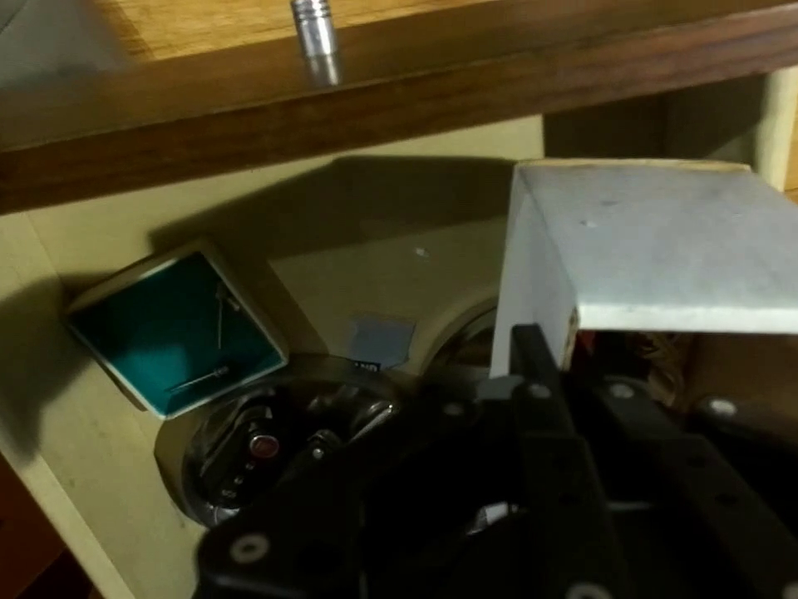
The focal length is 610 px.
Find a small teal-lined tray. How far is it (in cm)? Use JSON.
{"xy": [160, 332], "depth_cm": 28.0}
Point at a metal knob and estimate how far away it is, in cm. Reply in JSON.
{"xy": [316, 33], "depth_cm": 18.4}
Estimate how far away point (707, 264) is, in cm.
14.5
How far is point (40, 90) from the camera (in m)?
0.213
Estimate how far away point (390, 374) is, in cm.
32.0
